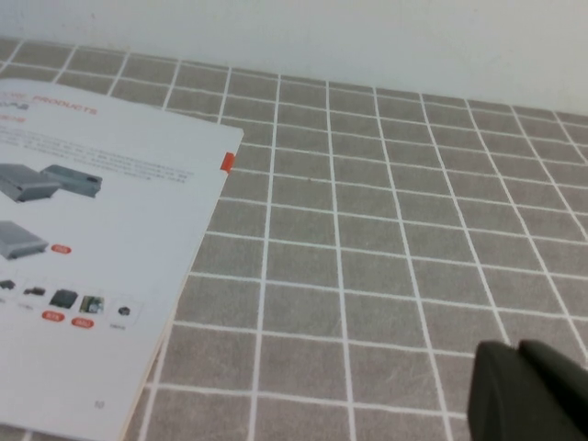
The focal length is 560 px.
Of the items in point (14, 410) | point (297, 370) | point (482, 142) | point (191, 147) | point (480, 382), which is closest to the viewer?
point (480, 382)

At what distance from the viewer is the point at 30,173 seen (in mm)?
388

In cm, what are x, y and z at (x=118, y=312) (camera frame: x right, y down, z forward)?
(-9.2, 4.3, 29.9)

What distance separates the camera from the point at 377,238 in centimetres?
39.1

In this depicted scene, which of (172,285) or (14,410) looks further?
(172,285)

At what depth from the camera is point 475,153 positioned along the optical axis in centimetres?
50.4

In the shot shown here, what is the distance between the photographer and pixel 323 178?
436 mm

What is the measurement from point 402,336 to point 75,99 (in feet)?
1.092

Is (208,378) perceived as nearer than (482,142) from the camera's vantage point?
Yes

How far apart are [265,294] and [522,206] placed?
0.241 m

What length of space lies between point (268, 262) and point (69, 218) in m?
0.128

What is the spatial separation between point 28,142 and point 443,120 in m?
0.367

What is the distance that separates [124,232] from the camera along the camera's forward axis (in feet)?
1.138

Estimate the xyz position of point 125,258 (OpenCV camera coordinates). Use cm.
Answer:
(-9.8, 1.5, 33.0)

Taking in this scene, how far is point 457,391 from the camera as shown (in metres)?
0.303

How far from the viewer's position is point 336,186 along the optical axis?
430mm

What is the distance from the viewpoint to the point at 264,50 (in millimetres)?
547

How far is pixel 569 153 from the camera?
0.531 meters

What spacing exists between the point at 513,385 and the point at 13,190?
359 mm

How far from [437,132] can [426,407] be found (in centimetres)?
30.3

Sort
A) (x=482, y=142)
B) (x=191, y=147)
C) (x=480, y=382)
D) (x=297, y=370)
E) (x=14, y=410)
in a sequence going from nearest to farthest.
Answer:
1. (x=480, y=382)
2. (x=14, y=410)
3. (x=297, y=370)
4. (x=191, y=147)
5. (x=482, y=142)

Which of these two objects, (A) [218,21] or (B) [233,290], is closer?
(B) [233,290]

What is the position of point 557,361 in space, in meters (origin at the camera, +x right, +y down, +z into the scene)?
(0.049, 0.024, 0.103)
